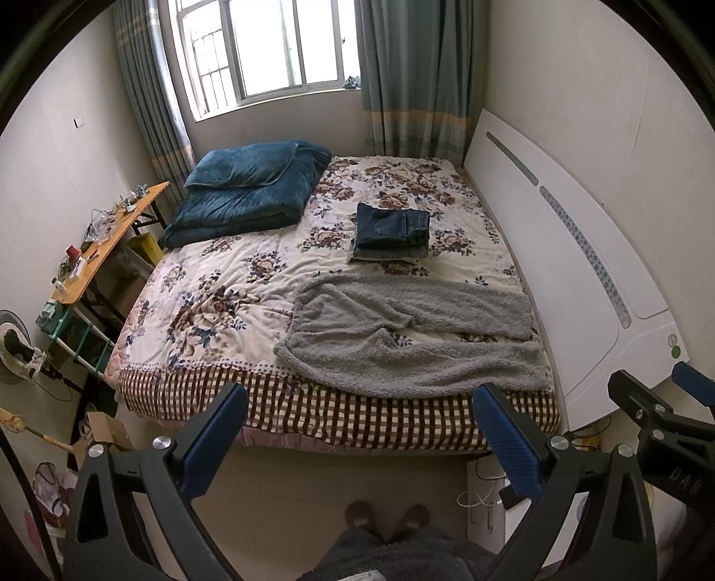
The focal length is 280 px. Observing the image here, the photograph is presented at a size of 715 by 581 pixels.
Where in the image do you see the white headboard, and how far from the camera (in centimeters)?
(558, 267), 90.6 centimeters

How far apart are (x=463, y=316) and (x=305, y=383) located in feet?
2.022

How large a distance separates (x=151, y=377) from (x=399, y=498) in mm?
1187

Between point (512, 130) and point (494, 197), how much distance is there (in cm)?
45.5

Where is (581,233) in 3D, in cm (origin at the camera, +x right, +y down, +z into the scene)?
(84.0, -28.6, 76.4)

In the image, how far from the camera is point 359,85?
153.4 centimetres

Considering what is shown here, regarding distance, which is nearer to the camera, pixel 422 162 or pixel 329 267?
pixel 329 267

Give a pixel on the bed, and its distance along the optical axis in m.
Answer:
[223,286], 1.070 m

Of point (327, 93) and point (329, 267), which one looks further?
point (327, 93)

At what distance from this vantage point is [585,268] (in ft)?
2.457

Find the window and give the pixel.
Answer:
[267, 48]

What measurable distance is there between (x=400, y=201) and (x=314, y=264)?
0.658m

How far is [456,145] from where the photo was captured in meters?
1.735

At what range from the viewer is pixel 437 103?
4.996ft

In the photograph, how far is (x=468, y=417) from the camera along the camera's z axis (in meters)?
0.751

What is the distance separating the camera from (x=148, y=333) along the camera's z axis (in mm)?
916

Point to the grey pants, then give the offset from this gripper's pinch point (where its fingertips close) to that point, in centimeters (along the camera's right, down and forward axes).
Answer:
[417,366], offset (17.9, 15.7, 73.1)

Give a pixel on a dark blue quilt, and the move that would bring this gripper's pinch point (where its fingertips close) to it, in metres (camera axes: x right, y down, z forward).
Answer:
(246, 196), offset (-0.643, -0.644, 1.170)

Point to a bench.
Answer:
(107, 236)

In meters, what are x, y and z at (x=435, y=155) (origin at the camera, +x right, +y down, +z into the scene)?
(0.580, -1.226, 1.885)

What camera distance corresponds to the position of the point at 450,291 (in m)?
1.039

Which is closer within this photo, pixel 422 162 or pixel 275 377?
pixel 275 377

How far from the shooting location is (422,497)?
1016 millimetres
